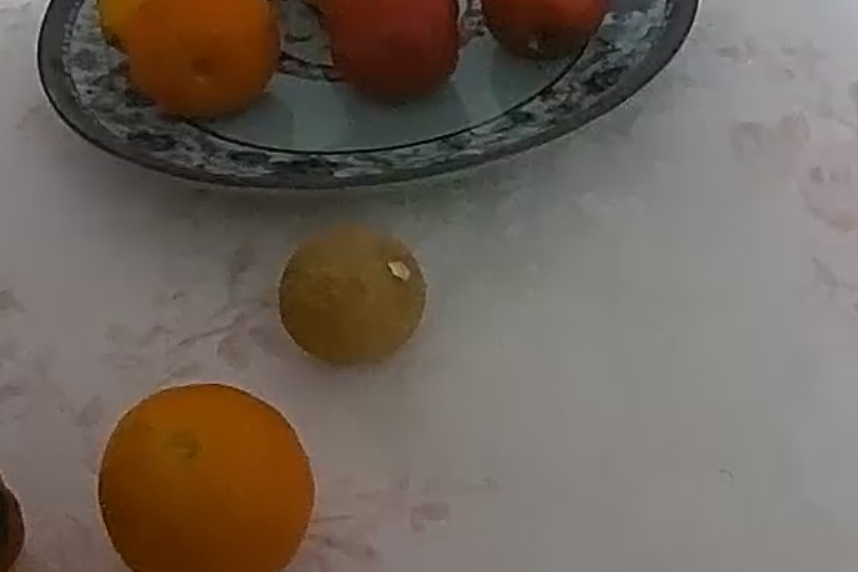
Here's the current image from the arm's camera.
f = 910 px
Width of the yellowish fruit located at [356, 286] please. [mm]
27 mm
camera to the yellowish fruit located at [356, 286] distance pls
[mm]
162 mm
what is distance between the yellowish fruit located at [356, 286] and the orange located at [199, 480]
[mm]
48 mm
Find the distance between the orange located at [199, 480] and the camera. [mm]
136 mm
